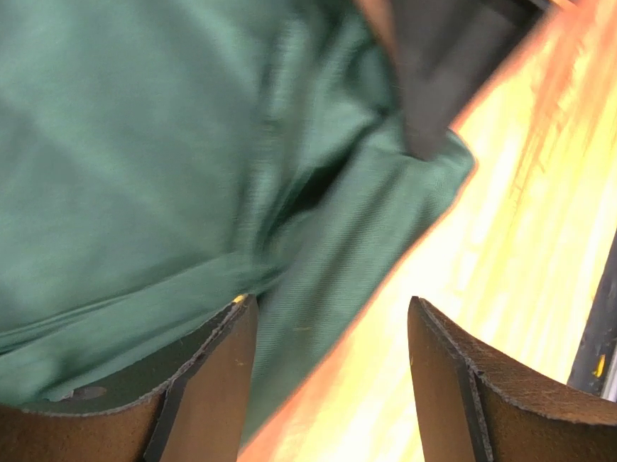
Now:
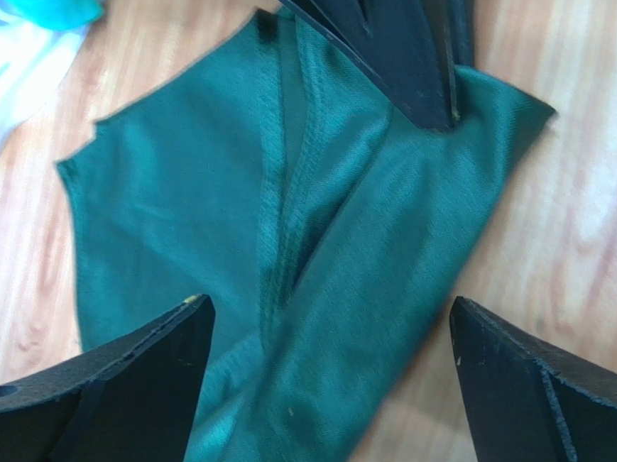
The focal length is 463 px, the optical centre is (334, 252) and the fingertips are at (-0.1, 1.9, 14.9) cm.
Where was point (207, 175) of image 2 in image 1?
[157, 83]
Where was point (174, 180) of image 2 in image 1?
[102, 69]
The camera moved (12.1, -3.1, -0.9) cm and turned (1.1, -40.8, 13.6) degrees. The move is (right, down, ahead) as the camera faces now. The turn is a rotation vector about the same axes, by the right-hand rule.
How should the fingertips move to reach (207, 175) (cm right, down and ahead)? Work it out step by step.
In image 1: (157, 83)
Lens distortion: small
Without the rotation = (157, 83) rotated by (-1.1, 40.8, -13.6) degrees = (465, 104)
Disparity in x = 465 − 207 = 258 px
Pixels from centre = 465 − 334 = 131 px
Depth = (focal length × move right − pixels from centre × move ahead) / disparity = (463 × 12.1 − 131 × (-0.9)) / 258 = (5602.3 − (-117.9)) / 258 = 5720.2 / 258 = 22.2 cm
Right of the camera = (x − centre x) × depth / focal length = (207 − 334) × 22.2 / 463 = -6.1 cm
Down from the camera = (y − centre y) × depth / focal length = (175 − 252) × 22.2 / 463 = -3.7 cm
Offset = (right, down, depth) − fingertips = (-6.1, -3.7, 22.2) − (-0.1, 1.9, 14.9) = (-6.0, -5.6, 7.3) cm
Between the fingers? no
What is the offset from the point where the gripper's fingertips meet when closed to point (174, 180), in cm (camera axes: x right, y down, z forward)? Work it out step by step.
In image 1: (102, 69)
Lens distortion: small
Without the rotation = (102, 69) rotated by (-1.1, 40.8, -13.6) degrees = (417, 113)
Disparity in x = 417 − 174 = 243 px
Pixels from centre = 417 − 334 = 83 px
Depth = (focal length × move right − pixels from centre × move ahead) / disparity = (463 × 12.1 − 83 × (-0.9)) / 243 = (5602.3 − (-74.7)) / 243 = 5677 / 243 = 23.4 cm
Right of the camera = (x − centre x) × depth / focal length = (174 − 334) × 23.4 / 463 = -8.1 cm
Down from the camera = (y − centre y) × depth / focal length = (180 − 252) × 23.4 / 463 = -3.6 cm
Offset = (right, down, depth) − fingertips = (-8.1, -3.6, 23.4) − (-0.1, 1.9, 14.9) = (-8.0, -5.5, 8.5) cm
Between the fingers? no
